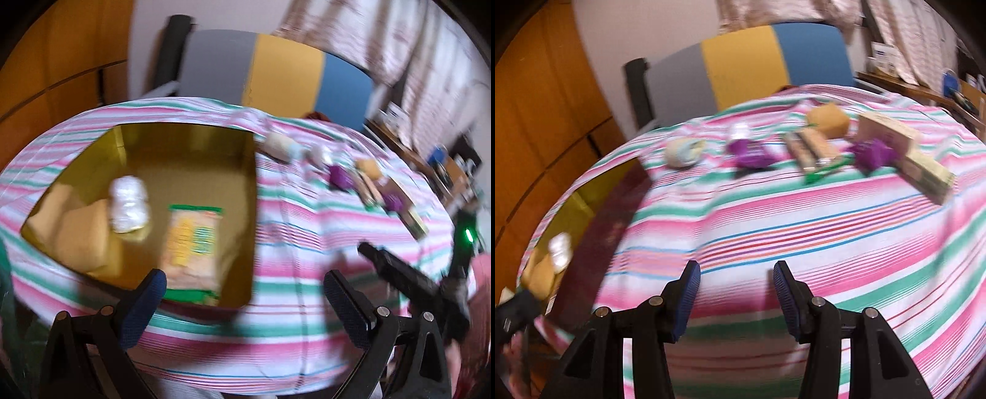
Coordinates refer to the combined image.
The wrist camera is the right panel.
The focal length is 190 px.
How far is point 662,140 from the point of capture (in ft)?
1.49

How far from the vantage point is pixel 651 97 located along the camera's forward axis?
84.3 centimetres

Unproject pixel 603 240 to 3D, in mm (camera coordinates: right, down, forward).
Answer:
(-156, 31, 179)

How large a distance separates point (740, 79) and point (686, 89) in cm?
28.2

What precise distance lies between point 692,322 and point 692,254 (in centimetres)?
6.8

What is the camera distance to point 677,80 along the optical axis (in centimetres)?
78.0

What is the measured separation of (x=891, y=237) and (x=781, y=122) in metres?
0.27

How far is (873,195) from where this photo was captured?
15.7cm

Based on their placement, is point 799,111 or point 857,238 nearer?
point 857,238

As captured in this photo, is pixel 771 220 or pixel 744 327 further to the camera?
pixel 771 220

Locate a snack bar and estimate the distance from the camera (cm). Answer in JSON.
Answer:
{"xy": [811, 150], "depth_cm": 20.2}

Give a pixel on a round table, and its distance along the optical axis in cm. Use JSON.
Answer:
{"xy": [802, 221], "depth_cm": 16.1}

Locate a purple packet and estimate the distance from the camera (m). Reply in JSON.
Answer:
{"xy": [750, 154], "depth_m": 0.207}

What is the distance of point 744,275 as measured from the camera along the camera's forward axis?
139 mm

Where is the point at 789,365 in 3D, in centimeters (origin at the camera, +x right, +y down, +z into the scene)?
(3.3, 9.2, 8.5)

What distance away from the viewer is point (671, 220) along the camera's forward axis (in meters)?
0.20

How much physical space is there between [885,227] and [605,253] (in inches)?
11.59

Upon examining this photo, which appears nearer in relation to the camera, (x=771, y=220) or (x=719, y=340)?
(x=719, y=340)

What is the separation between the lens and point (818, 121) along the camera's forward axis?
0.24 meters

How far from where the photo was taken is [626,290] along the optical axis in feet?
0.49

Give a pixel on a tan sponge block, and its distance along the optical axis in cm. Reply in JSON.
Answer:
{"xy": [829, 118], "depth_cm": 23.7}

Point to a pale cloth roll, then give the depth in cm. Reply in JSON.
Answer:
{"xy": [682, 152], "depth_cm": 25.8}

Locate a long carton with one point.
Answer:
(903, 153)
